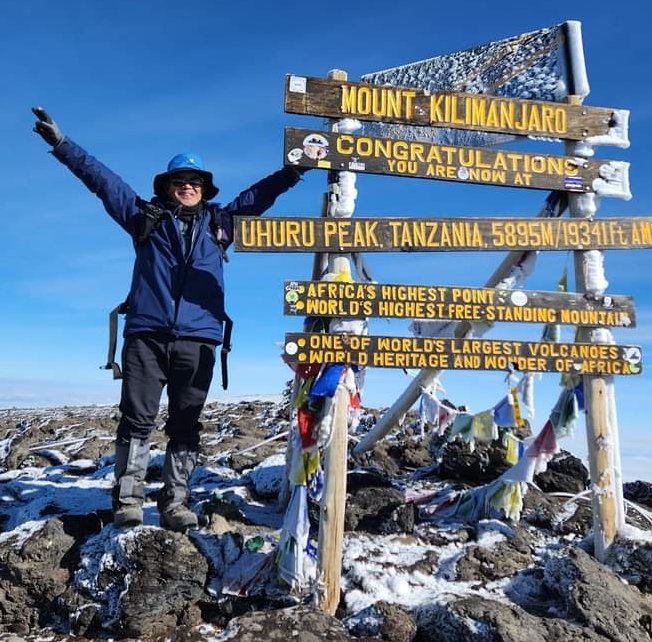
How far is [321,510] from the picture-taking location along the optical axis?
4438 mm

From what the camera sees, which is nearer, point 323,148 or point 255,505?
point 323,148

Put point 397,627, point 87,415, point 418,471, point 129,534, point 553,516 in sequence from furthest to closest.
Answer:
1. point 87,415
2. point 418,471
3. point 553,516
4. point 129,534
5. point 397,627

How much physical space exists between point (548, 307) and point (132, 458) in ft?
11.4

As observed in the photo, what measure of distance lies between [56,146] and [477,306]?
11.6 ft

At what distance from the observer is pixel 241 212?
5.27m

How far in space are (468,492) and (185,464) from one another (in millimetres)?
2621

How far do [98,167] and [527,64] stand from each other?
3785 mm

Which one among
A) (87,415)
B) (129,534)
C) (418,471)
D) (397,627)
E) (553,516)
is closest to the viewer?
(397,627)

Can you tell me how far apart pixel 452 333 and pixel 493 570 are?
191 centimetres

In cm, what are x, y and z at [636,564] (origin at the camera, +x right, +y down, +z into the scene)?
(225, 177, 447)

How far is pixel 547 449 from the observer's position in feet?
17.2

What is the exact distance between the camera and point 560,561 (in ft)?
14.2

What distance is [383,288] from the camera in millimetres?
4645

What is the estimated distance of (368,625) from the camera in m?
3.95

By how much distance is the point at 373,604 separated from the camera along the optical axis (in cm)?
409

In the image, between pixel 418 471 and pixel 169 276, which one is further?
pixel 418 471

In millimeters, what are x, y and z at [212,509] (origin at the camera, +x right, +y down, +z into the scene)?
(-969, 1610, 5266)

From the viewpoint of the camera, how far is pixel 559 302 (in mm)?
4902

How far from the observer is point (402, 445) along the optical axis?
8133 mm

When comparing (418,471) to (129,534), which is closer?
(129,534)

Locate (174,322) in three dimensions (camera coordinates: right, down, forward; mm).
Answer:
(-1188, 12, 4836)

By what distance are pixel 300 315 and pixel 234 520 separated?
1946 millimetres
